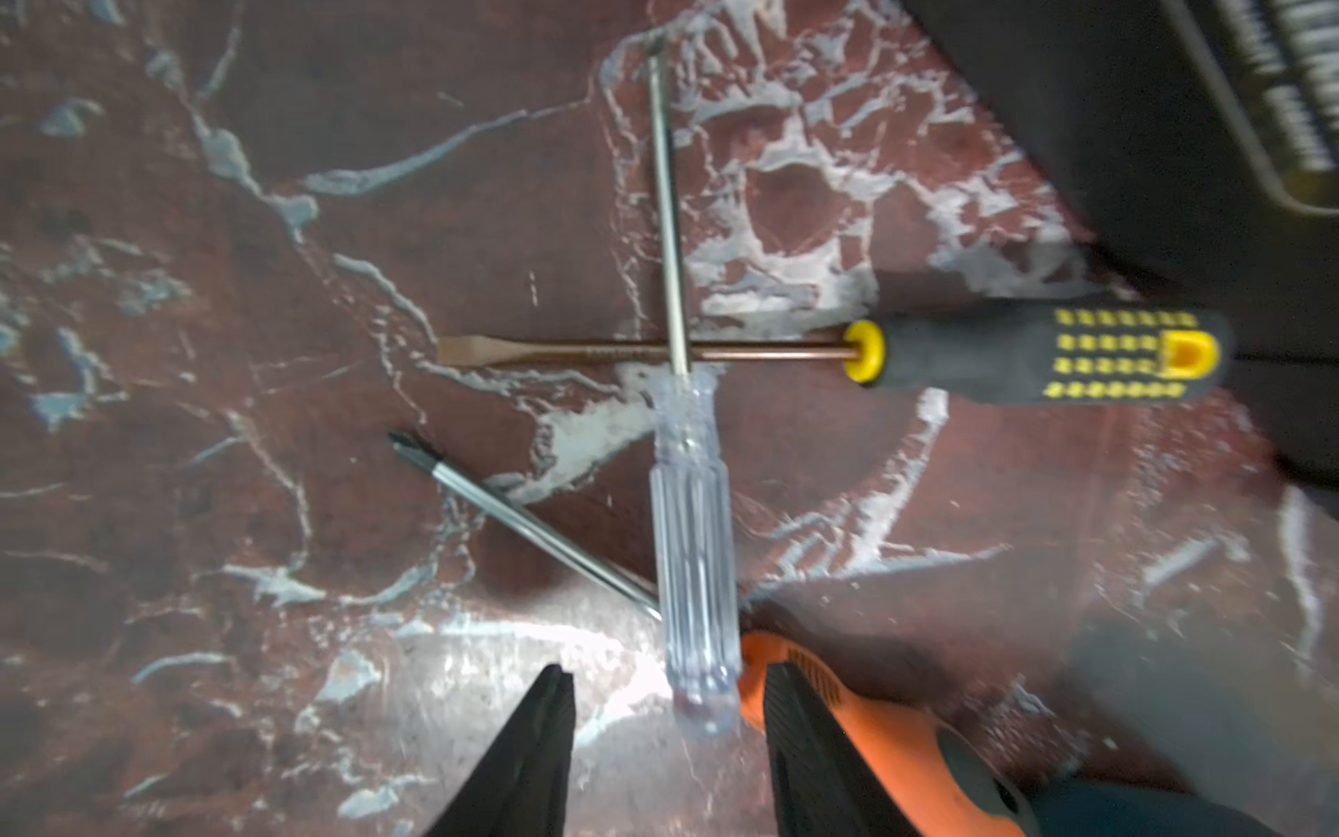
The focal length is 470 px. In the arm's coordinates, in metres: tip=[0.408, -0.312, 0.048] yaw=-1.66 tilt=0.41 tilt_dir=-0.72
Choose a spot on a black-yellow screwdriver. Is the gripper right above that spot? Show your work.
Black-yellow screwdriver: pixel (1001, 350)
Where the gripper would land: (657, 652)
Error right in the picture ≈ 0.081 m
Error up in the picture ≈ 0.061 m
Picture right, in the arm's axes = (cos(yaw), sin(yaw)) = (cos(-1.66), sin(-1.66)) = (-0.089, -0.996)
Picture up, in the arm's axes = (-sin(yaw), cos(yaw)) = (0.996, -0.089)
Move = error right * picture right + error up * picture up = 0.081 * (-0.089, -0.996) + 0.061 * (0.996, -0.089) = (0.054, -0.086) m
Goal = tip + move = (0.408, -0.312) + (0.054, -0.086) = (0.462, -0.398) m
Length of the move = sqrt(0.054^2 + (-0.086)^2) = 0.102 m
Lined up (within 0.02 m)? 0.102 >= 0.02, so no
